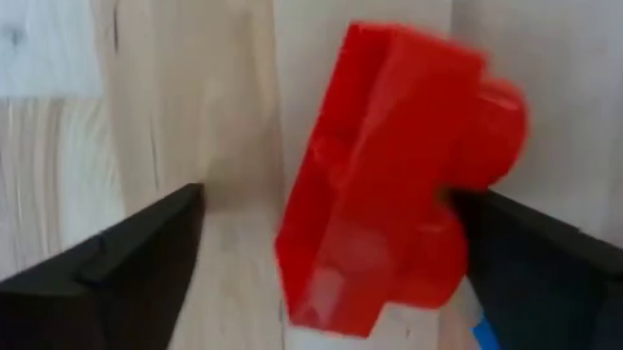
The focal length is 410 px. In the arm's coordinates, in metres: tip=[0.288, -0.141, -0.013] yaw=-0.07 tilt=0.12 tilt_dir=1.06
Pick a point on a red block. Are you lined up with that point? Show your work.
Red block: at (393, 180)
Spot straight below the gripper: (326, 197)
Offset right in the image ≈ 0.008 m
Offset up in the image ≈ 0.017 m
Image right, in the arm's axes = (cos(yaw), sin(yaw)) = (cos(-0.07), sin(-0.07)) = (0.998, -0.070)
Image up, in the arm's axes = (-sin(yaw), cos(yaw)) = (0.070, 0.998)
Move = offset right × image right + offset up × image up = 0.008 × (0.998, -0.070) + 0.017 × (0.070, 0.998) = (0.009, 0.016) m
New position = tip + move = (0.288, -0.141) + (0.009, 0.016) = (0.297, -0.125) m
Distance to move = √(0.009² + 0.016²) = 0.018 m
Lined up (within 0.02 m)? 0.018 < 0.02, so yes
